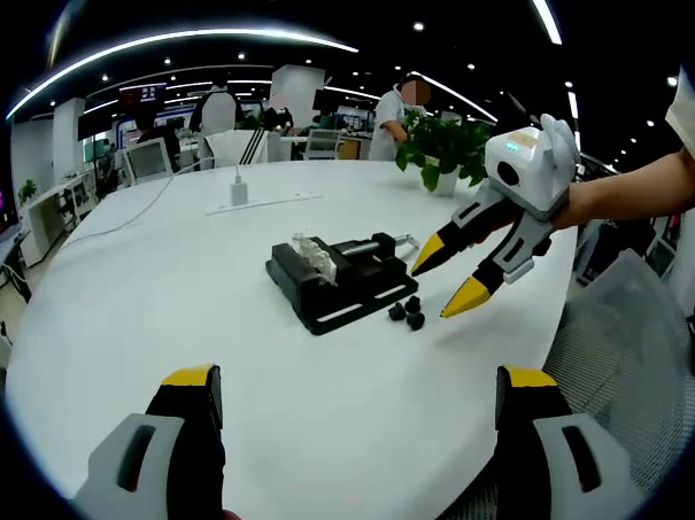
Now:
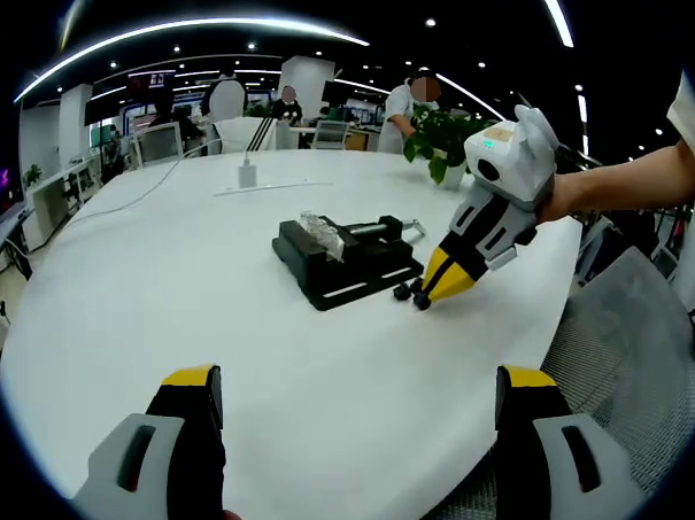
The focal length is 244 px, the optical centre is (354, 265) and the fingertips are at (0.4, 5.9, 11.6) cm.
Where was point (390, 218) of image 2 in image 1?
[382, 236]
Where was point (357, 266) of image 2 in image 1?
[351, 289]
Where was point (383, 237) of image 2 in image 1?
[376, 254]
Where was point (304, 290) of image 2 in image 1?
[299, 315]
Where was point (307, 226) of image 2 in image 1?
[299, 250]
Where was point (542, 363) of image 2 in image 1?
[543, 366]
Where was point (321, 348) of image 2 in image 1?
[317, 373]
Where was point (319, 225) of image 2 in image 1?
[311, 248]
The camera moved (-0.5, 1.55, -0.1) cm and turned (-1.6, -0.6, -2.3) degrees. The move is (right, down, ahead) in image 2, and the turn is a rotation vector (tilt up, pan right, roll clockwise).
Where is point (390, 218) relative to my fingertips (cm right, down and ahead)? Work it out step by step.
Same point in image 1: (382, 236)
Lens distortion: too large to triangulate
Depth by eye ~ 31.3 cm
Right of the camera ~ 4.6 cm
Down from the camera ~ -6.2 cm
Offset = (right, down, depth) - fingertips = (4.6, -6.2, 31.3) - (0.4, 5.9, 11.6) = (4.2, -12.1, 19.7) cm
Between the fingers? no
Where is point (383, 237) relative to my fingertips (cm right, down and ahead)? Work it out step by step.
Same point in image 1: (376, 254)
Lens distortion: too large to triangulate
Depth by eye ~ 31.1 cm
Right of the camera ~ 3.6 cm
Down from the camera ~ -3.7 cm
Offset = (right, down, depth) - fingertips = (3.6, -3.7, 31.1) - (0.4, 5.9, 11.6) = (3.2, -9.6, 19.5) cm
Between the fingers? no
